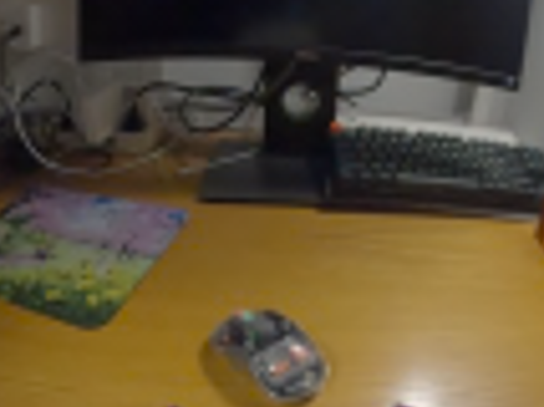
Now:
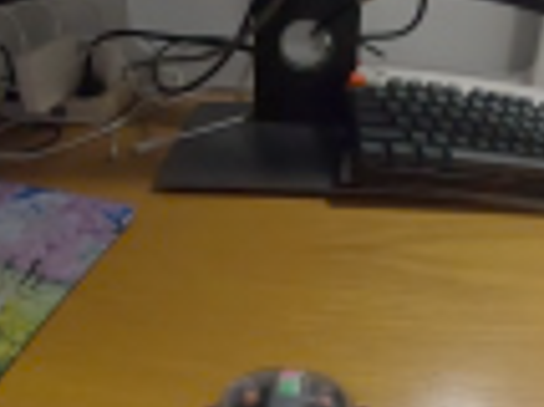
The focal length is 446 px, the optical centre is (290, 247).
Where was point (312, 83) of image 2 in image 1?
[304, 129]
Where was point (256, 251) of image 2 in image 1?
[274, 238]
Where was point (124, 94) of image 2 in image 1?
[160, 130]
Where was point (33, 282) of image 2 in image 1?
[127, 255]
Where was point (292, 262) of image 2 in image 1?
[297, 243]
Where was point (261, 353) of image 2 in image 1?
[284, 290]
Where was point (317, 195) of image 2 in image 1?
[309, 205]
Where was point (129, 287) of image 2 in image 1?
[197, 257]
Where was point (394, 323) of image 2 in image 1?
[360, 276]
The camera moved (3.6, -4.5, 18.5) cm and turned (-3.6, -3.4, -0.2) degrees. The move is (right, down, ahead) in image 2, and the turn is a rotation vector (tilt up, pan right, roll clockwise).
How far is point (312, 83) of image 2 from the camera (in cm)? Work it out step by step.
In image 1: (304, 129)
Lens distortion: too large to triangulate
Depth by eye ≈ 42.9 cm
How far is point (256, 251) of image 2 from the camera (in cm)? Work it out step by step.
In image 1: (274, 238)
Lens distortion: small
Corrected for the turn = (274, 238) rotated by (3.6, 3.4, 0.2) degrees = (301, 210)
Shift in x = 301 - 256 = 45 px
Pixels from centre = 301 - 290 = 11 px
Depth = (focal length × move right - pixels from centre × move ahead) / shift = (446 × 3.6 - 11 × 18.5) / 45 = (1605.6 - 203.5) / 45 = 1402.1 / 45 = 31.2 cm
